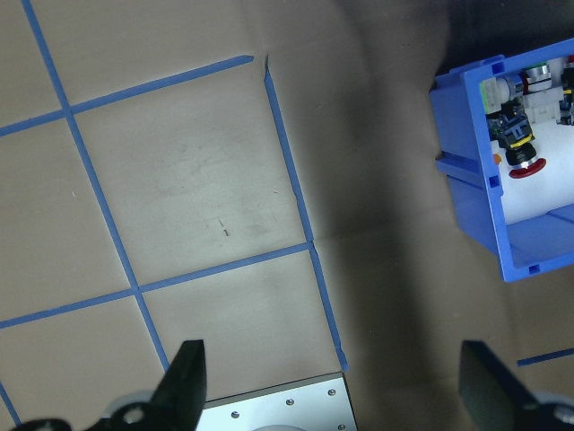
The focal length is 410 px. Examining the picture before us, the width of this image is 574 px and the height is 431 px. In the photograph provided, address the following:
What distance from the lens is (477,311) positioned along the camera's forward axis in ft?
1.82

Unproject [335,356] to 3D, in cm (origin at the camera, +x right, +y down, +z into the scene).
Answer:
(6.2, 19.3, 57.2)

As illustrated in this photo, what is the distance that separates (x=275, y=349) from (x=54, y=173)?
1.195ft

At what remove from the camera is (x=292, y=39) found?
47.2 centimetres

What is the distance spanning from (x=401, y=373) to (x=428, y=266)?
162 millimetres

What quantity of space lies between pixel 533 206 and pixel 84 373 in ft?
2.08

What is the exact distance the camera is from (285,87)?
0.48 m

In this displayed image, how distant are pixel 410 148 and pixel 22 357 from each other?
0.59 meters

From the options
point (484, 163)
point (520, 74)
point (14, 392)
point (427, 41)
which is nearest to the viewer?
point (484, 163)

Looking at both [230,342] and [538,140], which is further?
[230,342]

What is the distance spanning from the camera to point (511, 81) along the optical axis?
43.0cm

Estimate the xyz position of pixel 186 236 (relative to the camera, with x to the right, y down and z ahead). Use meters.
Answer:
(-0.133, 0.027, 0.531)

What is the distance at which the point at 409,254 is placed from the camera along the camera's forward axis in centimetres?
53.5

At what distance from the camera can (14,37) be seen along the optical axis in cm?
47.2

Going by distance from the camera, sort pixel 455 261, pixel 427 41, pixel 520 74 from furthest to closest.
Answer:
pixel 455 261
pixel 427 41
pixel 520 74

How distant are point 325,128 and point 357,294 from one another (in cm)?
21.9

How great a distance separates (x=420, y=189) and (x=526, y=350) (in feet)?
0.91

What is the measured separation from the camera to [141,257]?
0.54m

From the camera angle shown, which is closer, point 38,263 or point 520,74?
point 520,74

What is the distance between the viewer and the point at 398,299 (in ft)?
1.81

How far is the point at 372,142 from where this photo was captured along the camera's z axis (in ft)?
1.64

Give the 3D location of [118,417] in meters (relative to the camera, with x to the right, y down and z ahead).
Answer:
(-0.040, 0.047, 0.097)

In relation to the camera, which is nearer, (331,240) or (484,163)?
(484,163)
